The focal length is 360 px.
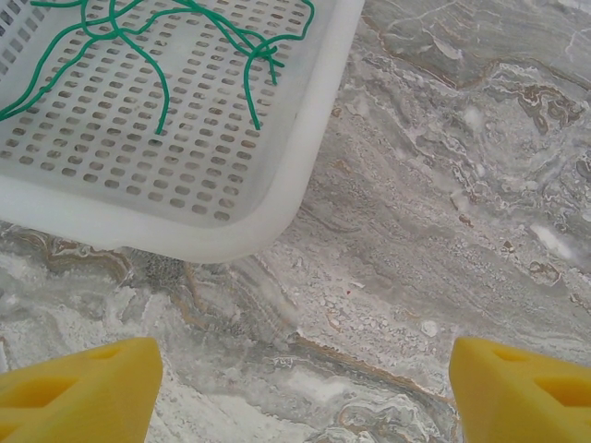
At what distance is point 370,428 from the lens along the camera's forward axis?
212 mm

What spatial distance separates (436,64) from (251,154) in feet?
0.585

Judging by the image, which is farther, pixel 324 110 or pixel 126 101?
pixel 126 101

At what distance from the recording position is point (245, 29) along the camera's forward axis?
0.297 m

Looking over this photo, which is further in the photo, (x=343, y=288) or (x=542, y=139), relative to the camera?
(x=542, y=139)

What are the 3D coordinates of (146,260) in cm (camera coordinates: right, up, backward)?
(-10.1, -2.5, -23.7)

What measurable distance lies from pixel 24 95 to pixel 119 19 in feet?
0.313

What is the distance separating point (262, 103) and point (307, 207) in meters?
0.089

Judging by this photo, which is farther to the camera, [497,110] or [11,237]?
[497,110]

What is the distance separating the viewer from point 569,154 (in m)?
0.283

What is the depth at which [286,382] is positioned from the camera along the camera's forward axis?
0.218m

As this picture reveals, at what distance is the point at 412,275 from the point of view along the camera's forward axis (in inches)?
9.61

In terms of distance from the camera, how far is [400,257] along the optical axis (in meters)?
0.248

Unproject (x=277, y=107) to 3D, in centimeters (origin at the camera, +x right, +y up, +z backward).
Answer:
(-1.7, 8.8, -27.9)

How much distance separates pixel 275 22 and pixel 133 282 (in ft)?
0.765

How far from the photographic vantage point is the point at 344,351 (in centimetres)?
22.6

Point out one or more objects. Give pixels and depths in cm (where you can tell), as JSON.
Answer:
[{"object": "white perforated plastic basket", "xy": [277, 185], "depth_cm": 14.8}, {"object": "thin green cables", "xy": [249, 92]}]

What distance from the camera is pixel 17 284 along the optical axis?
0.747 feet
